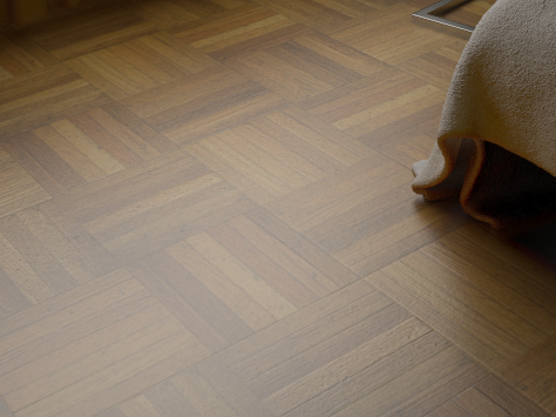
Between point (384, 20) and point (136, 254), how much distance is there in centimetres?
101

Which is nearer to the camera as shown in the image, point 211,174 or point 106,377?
point 106,377

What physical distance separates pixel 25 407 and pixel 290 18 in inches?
51.5

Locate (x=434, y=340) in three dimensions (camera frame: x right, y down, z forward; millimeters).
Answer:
(210, 173, 1445)

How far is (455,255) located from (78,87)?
957mm

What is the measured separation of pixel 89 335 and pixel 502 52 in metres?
0.70

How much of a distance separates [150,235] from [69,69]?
2.32ft

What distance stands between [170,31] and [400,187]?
874 millimetres

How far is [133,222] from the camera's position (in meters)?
1.73

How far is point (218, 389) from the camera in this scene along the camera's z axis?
4.56 feet

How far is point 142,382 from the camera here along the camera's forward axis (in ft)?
4.62

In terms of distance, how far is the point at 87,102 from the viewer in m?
2.12

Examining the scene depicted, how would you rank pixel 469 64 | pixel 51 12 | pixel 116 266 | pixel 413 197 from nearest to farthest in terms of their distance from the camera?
pixel 469 64 → pixel 116 266 → pixel 413 197 → pixel 51 12

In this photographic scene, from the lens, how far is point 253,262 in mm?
1617

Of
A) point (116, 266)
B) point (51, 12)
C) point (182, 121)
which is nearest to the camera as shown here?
point (116, 266)

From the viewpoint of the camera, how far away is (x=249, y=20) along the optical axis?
2438 mm

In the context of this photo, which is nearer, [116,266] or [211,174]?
[116,266]

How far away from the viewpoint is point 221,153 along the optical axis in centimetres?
191

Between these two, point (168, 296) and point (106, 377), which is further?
point (168, 296)

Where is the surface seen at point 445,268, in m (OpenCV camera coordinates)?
(0.25, 0.09, 1.58)

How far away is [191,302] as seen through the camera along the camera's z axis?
5.07ft

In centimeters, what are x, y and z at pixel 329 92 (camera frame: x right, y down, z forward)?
(10, -23, 209)

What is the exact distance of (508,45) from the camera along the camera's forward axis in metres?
1.44
